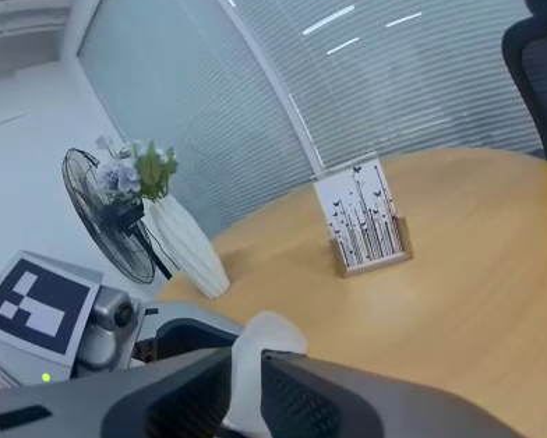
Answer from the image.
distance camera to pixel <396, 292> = 220 millimeters
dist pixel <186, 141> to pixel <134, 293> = 984 millimeters
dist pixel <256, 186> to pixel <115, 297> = 965 millimeters
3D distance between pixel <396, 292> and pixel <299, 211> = 424 millimeters
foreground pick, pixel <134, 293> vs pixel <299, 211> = pixel <299, 211>
